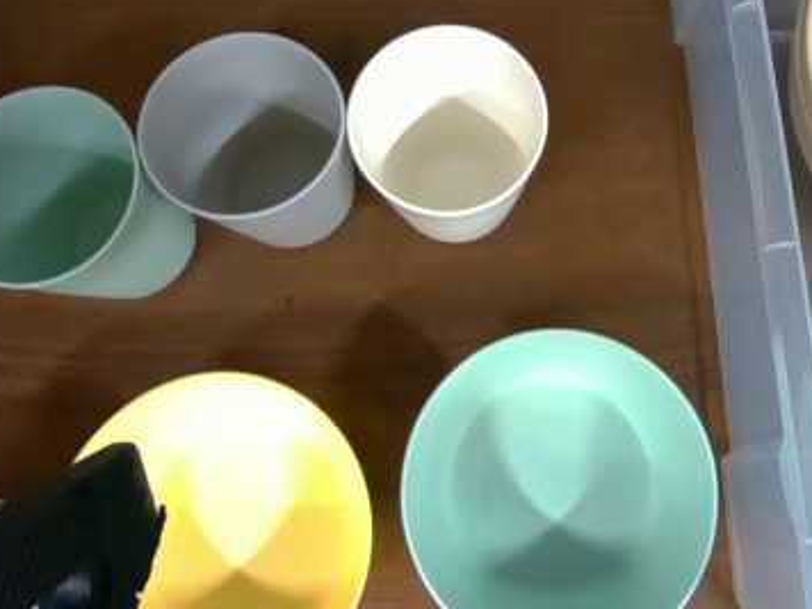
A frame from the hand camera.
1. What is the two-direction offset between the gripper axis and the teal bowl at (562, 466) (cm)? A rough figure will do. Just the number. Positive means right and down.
[2, 17]
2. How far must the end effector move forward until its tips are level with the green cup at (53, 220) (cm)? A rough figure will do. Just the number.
22
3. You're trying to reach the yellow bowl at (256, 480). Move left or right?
left
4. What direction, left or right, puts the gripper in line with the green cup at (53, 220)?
left
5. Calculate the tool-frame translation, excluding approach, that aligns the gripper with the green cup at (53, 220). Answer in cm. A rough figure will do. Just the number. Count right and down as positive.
[-20, 7]
